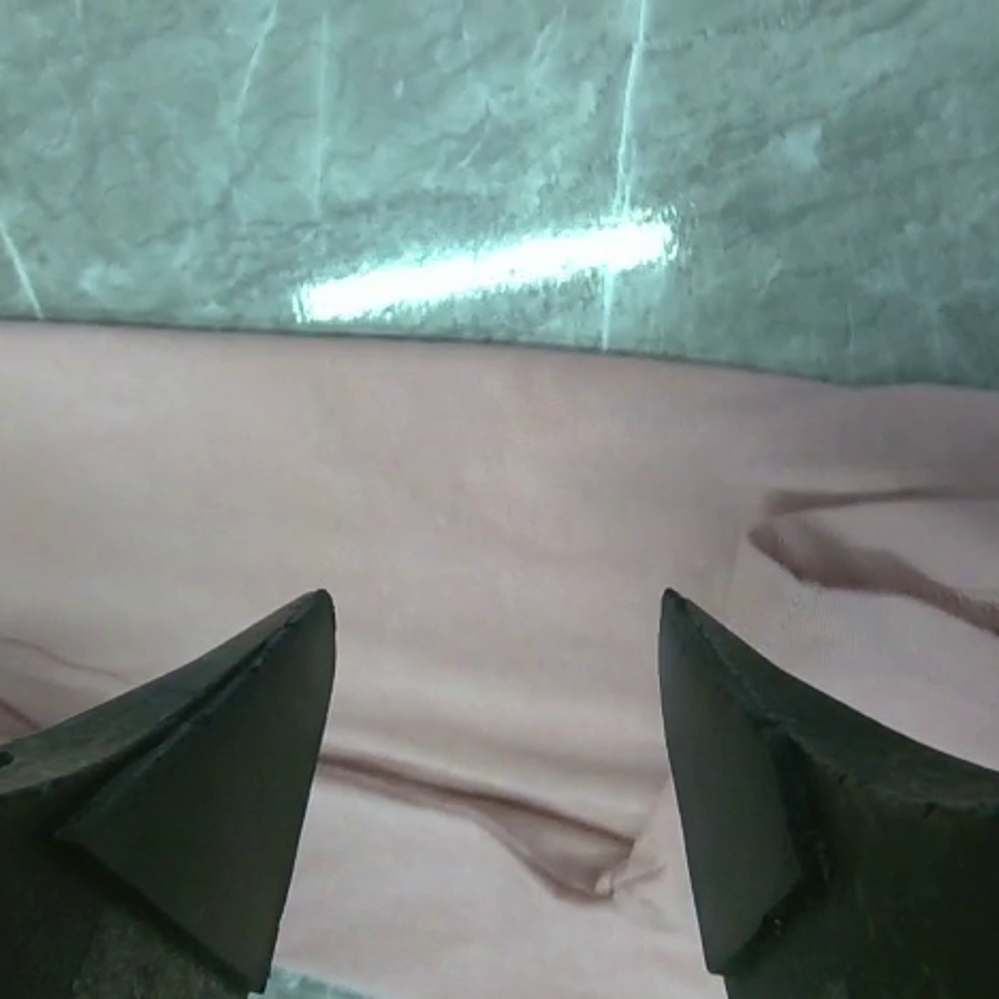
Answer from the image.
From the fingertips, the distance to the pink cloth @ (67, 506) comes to 201 mm.
